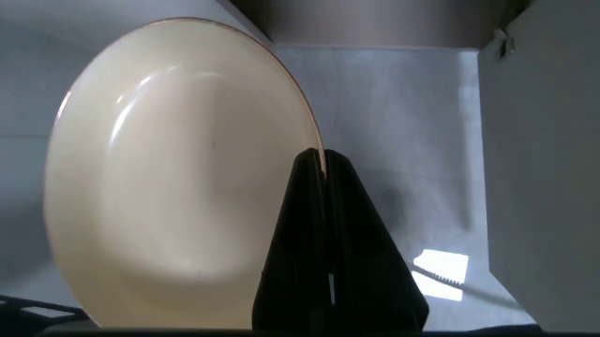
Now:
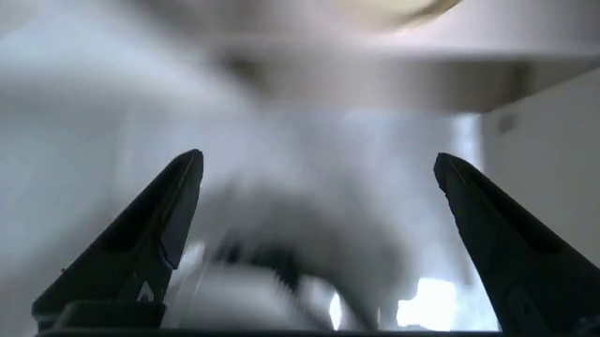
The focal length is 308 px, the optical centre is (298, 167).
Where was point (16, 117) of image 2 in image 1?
[33, 50]
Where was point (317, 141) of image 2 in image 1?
[320, 85]
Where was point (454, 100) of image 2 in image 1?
[457, 33]
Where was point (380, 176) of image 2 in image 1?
[382, 120]
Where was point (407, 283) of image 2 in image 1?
[404, 226]
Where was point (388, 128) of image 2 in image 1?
[393, 71]
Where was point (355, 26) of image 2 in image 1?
out of view
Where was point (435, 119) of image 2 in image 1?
[442, 60]
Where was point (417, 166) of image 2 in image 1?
[421, 109]
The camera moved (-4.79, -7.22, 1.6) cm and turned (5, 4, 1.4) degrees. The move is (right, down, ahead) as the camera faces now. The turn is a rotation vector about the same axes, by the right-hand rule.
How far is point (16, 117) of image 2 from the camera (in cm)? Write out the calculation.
Same point in image 1: (33, 50)
Lens distortion: small
Corrected for the turn = (33, 50) rotated by (-5, -4, -1.4) degrees = (-1, 80)
Parallax in y = 80 - 117 = -37 px
Pixels from centre = 80 - 167 = -87 px
Depth = (focal length × move down - pixels from centre × move ahead) / parallax = (308 × (-7.22) - (-87) × 1.6) / (-37) = (-2223.76 - (-139.2)) / (-37) = -2084.56 / (-37) = 56.3 cm
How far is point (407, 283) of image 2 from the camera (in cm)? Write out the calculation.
Same point in image 1: (404, 226)
Lens distortion: small
Corrected for the turn = (404, 226) rotated by (-5, -4, -1.4) degrees = (384, 250)
Parallax in y = 250 - 283 = -33 px
Pixels from centre = 250 - 167 = 83 px
Depth = (focal length × move down - pixels from centre × move ahead) / parallax = (308 × (-7.22) - 83 × 1.6) / (-33) = (-2223.76 - 132.8) / (-33) = -2356.56 / (-33) = 71.4 cm
